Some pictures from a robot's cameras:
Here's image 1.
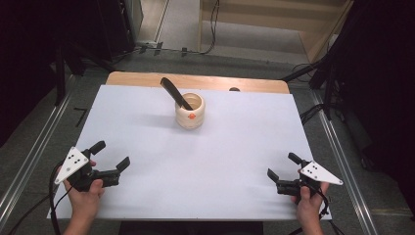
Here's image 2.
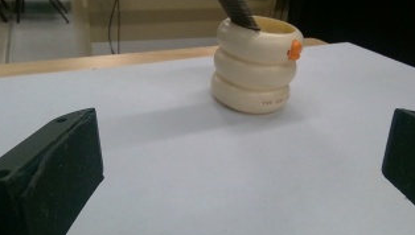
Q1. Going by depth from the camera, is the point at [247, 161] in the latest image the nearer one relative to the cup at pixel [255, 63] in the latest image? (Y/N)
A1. Y

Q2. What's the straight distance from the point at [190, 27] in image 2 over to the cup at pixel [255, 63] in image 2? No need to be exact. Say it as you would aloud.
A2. One hundred fifty-three centimetres

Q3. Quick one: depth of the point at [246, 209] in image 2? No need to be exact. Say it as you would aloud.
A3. Twenty-three centimetres

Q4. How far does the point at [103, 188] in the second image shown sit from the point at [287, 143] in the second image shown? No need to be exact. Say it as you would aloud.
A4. Nineteen centimetres

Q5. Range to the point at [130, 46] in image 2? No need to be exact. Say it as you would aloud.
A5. One hundred sixty-five centimetres

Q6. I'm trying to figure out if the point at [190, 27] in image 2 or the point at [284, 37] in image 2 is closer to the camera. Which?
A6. The point at [284, 37] in image 2

